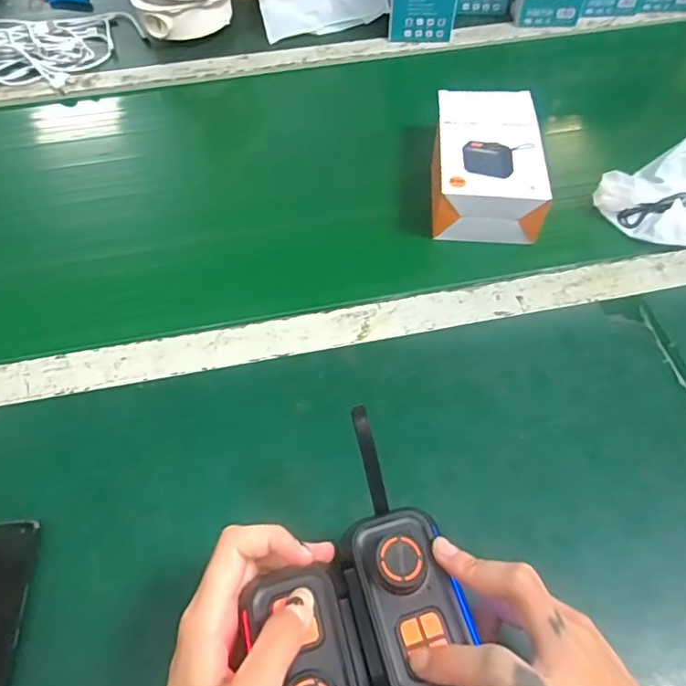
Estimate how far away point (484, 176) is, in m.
0.539
